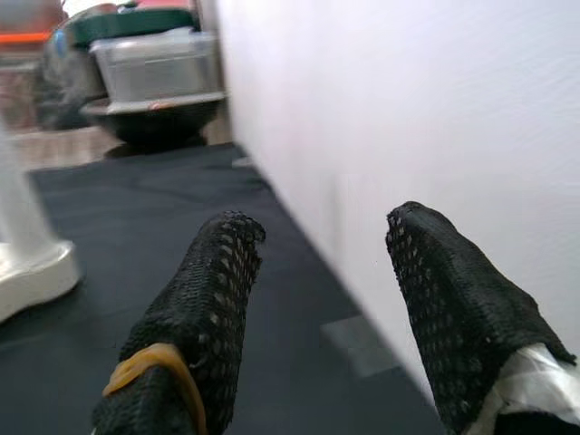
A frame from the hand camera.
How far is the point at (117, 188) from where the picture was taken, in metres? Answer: 0.827 metres.
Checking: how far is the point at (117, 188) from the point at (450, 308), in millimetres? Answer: 872 millimetres.
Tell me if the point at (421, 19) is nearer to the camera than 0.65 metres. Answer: Yep.
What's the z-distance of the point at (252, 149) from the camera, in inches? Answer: 33.8 inches.
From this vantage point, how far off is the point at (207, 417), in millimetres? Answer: 61 millimetres.
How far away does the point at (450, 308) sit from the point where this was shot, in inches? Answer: 2.6 inches.
